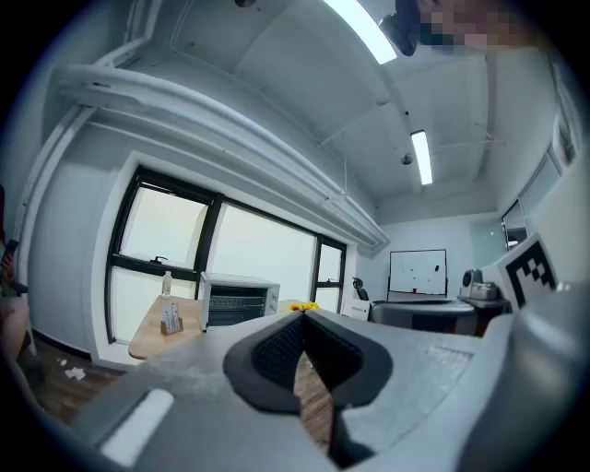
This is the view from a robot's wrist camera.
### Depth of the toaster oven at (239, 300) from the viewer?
I'd estimate 664 millimeters.

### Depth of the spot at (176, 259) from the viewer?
I'd estimate 1104 millimeters.

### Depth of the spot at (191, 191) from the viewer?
I'd estimate 1175 millimeters.

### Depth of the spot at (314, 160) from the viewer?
I'd estimate 1901 millimeters.

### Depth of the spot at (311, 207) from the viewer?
I'd estimate 1918 millimeters.

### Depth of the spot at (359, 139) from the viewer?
I'd estimate 1868 millimeters.

